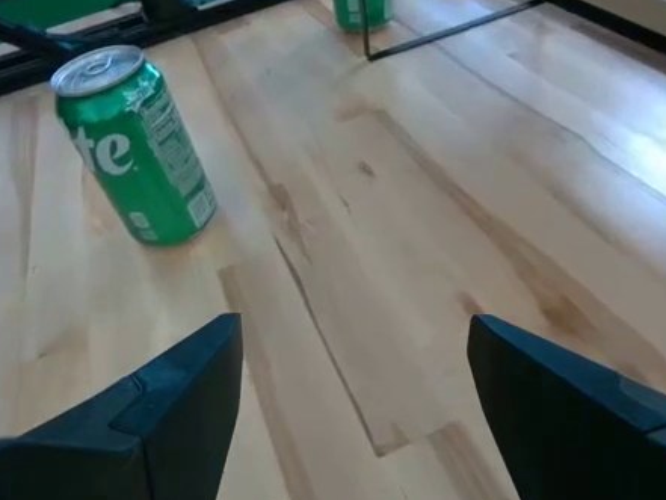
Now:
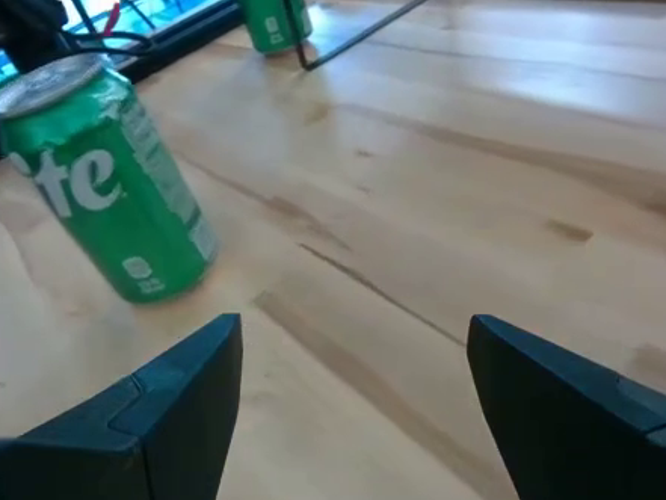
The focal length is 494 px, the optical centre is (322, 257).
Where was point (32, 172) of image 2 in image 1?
[71, 137]
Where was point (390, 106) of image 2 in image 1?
[413, 127]
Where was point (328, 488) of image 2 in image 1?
hidden
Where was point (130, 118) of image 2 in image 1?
[150, 113]
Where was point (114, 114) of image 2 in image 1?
[137, 109]
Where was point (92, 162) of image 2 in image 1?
[114, 141]
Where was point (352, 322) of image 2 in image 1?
[274, 317]
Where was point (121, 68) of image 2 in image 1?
[220, 3]
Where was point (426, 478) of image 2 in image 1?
[257, 450]
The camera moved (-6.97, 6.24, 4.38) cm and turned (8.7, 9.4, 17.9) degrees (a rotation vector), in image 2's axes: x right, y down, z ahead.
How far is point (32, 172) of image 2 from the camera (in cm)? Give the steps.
Match in image 1: (71, 137)
Lens distortion: small
With the camera's turn undone = (71, 137) rotated by (-8.7, -9.4, -17.9) degrees = (-52, 308)
Parallax in y = 308 - 172 = 136 px
Pixels from centre = 308 - 257 = 51 px
Depth = (focal length * move down - pixels from centre * move ahead) / parallax = (494 * 6.24 - 51 * 4.38) / 136 = (3082.56 - 223.38) / 136 = 2859.18 / 136 = 21.0 cm
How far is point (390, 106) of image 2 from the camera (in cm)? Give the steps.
Match in image 1: (413, 127)
Lens distortion: small
With the camera's turn undone = (413, 127) rotated by (-8.7, -9.4, -17.9) degrees = (300, 196)
Parallax in x = 300 - 390 = -90 px
Pixels from centre = 300 - 322 = -22 px
Depth = (focal length * move right - pixels from centre * move ahead) / parallax = (494 * (-6.97) - (-22) * 4.38) / (-90) = (-3443.18 - (-96.36)) / (-90) = -3346.82 / (-90) = 37.2 cm
